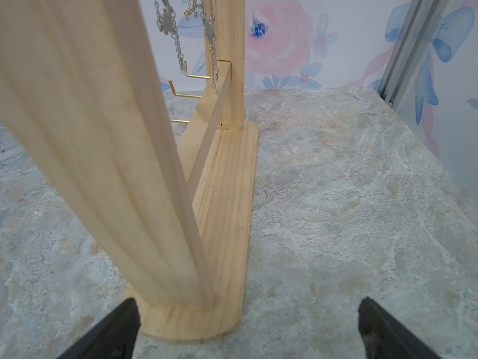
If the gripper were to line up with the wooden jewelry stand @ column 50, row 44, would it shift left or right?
Left.
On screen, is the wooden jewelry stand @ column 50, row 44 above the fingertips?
Yes.
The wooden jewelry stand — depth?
5.1 cm.
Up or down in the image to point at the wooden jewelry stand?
Up.
